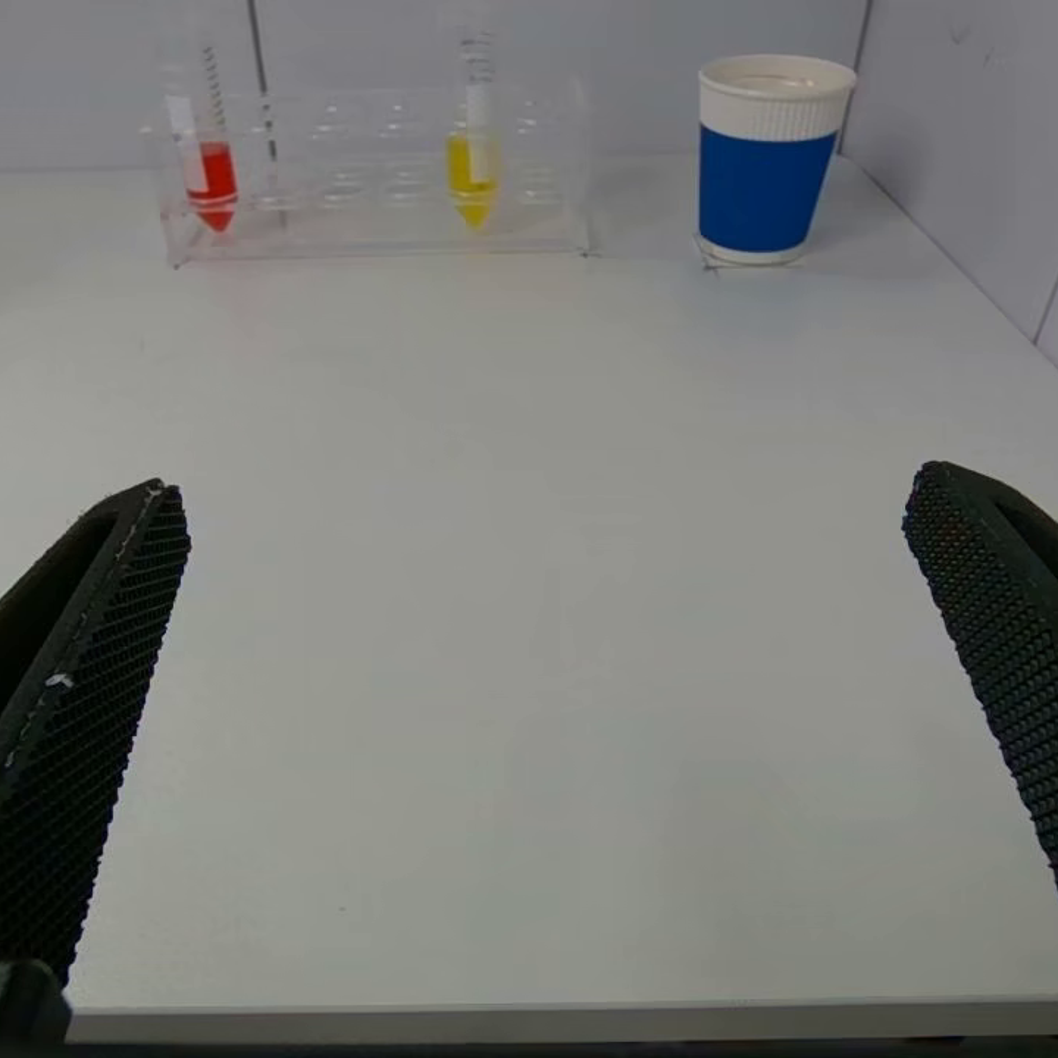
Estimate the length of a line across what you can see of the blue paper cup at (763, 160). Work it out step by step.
True span ≈ 6.4 cm
Edges: (700, 160), (829, 160)
Apparent span = 829 − 700 = 129 px
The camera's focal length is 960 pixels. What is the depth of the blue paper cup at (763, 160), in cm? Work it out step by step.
Depth = focal length × true span ÷ apparent span = 960 × 6.4 ÷ 129 = 47.6 cm
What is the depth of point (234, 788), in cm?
25.6
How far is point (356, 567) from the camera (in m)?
0.33
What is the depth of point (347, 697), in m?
0.28
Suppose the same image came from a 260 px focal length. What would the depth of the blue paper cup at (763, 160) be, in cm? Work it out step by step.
Depth = focal length × true span ÷ apparent span = 260 × 6.4 ÷ 129 = 12.9 cm
